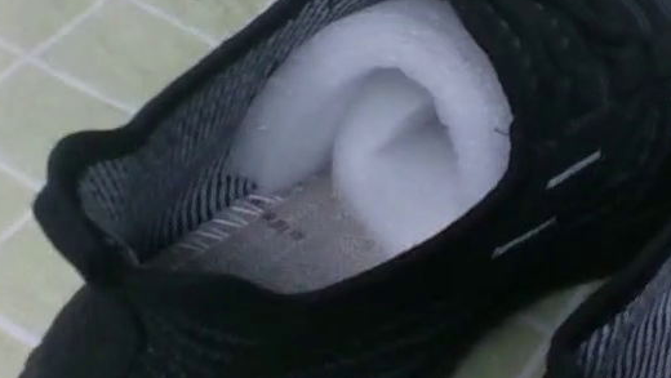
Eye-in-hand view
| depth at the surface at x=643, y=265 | 219 mm |
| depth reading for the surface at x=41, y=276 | 329 mm |
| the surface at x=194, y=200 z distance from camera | 293 mm |
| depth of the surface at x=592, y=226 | 298 mm |
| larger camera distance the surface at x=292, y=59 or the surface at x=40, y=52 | The surface at x=40, y=52 |
